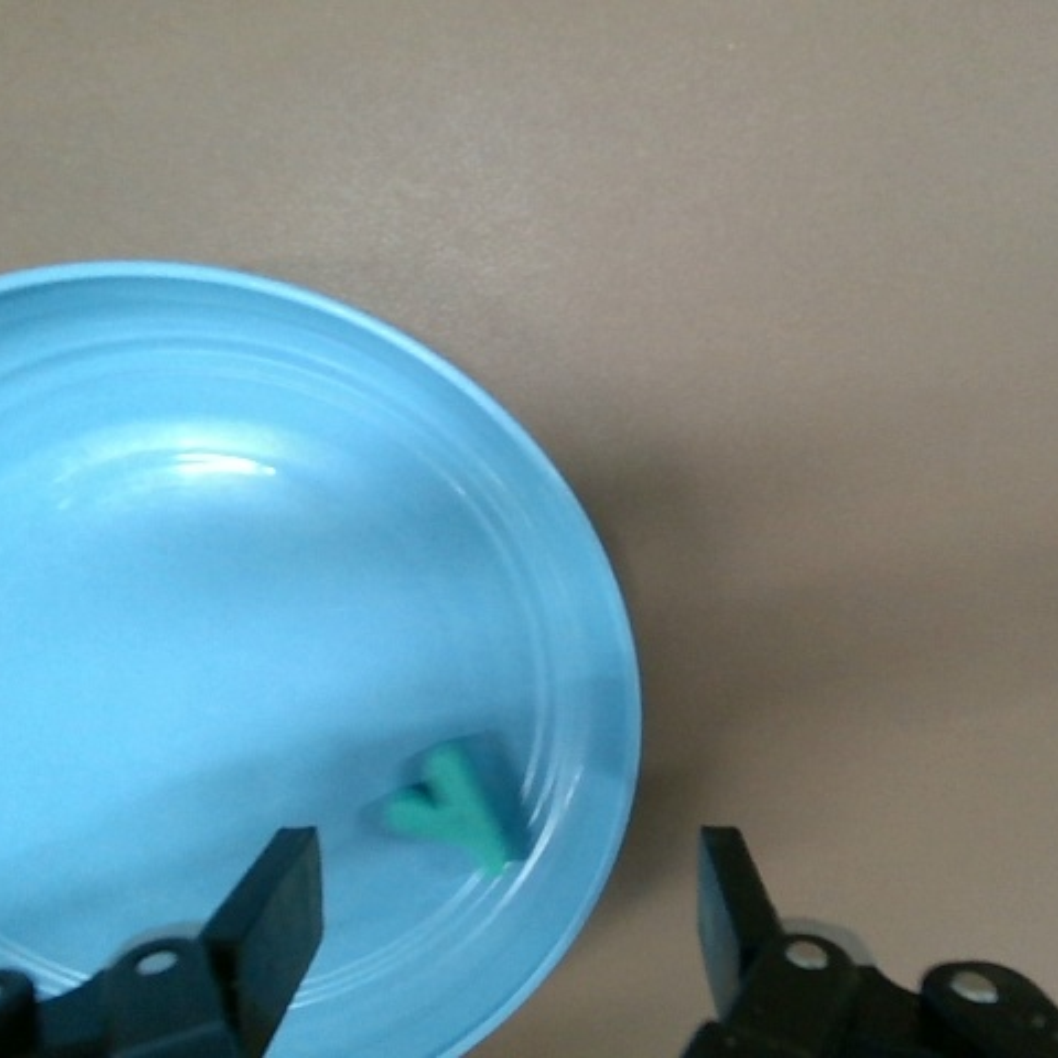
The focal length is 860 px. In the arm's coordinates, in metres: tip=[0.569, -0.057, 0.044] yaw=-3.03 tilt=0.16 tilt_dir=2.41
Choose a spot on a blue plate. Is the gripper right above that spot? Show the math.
Blue plate: pixel (206, 552)
Where the gripper would land: (499, 759)
Offset right in the picture ≈ -0.064 m
Offset up in the picture ≈ 0.054 m
Picture right, in the arm's axes = (cos(yaw), sin(yaw)) = (cos(-3.03), sin(-3.03)) = (-0.994, -0.111)
Picture up, in the arm's axes = (-sin(yaw), cos(yaw)) = (0.111, -0.994)
Move = offset right * picture right + offset up * picture up = -0.064 * (-0.994, -0.111) + 0.054 * (0.111, -0.994) = (0.070, -0.047) m
New position = tip + move = (0.569, -0.057) + (0.070, -0.047) = (0.639, -0.104) m
Distance to move = sqrt(0.070^2 + (-0.047)^2) = 0.084 m
Lined up (within 0.02 m)? 0.084 >= 0.02, so no
